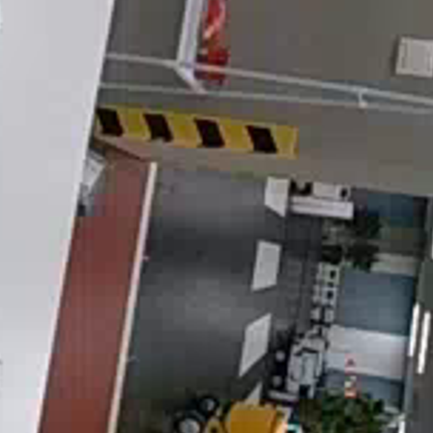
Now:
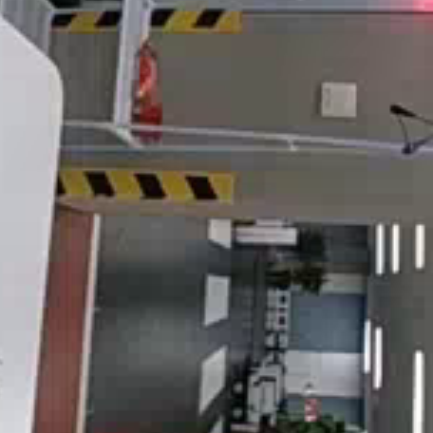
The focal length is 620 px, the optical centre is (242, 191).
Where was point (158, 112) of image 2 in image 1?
[224, 55]
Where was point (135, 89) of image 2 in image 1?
[202, 29]
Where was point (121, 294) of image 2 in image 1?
[169, 248]
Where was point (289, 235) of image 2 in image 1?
[345, 208]
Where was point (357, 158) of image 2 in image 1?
[430, 120]
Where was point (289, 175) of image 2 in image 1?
[355, 133]
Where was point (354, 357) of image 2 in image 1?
[399, 339]
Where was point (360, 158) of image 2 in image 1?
out of view
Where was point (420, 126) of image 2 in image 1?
out of view
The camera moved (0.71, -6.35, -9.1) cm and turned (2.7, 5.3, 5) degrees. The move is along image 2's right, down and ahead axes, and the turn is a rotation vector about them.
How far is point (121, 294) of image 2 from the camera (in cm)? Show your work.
Match in image 1: (169, 248)
Lens distortion: small
Corrected for the turn = (169, 248) rotated by (-2.7, -5.3, -5) degrees = (116, 288)
Shift in y = 288 - 294 = -6 px, too small to triangulate
Estimated depth ≈ 374.8 cm
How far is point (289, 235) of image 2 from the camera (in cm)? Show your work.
Match in image 1: (345, 208)
Lens distortion: small
Corrected for the turn = (345, 208) rotated by (-2.7, -5.3, -5) degrees = (289, 230)
Shift in y = 230 - 235 = -5 px, too small to triangulate
Estimated depth ≈ 935.3 cm
